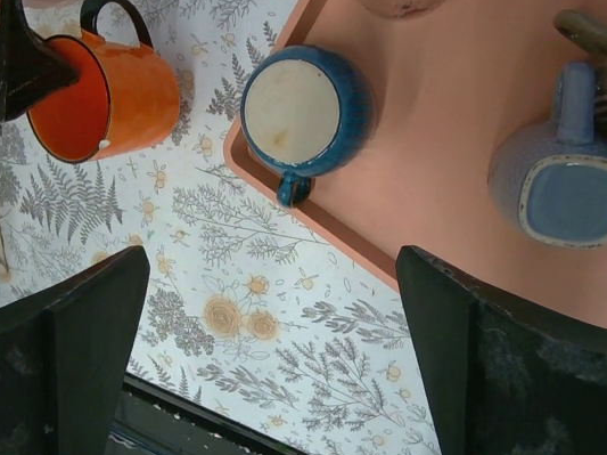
[request] If the image is turned a quarter turn clockwise, does the orange mug located at 122,105 end up lower or higher than the blue mug located at 306,110?
A. lower B. higher
[reply] B. higher
[request] To set a block down between the orange mug located at 122,105 and the blue mug located at 306,110 in the image, which side of the orange mug located at 122,105 should it go on, right or left?
A. left B. right
[reply] B. right
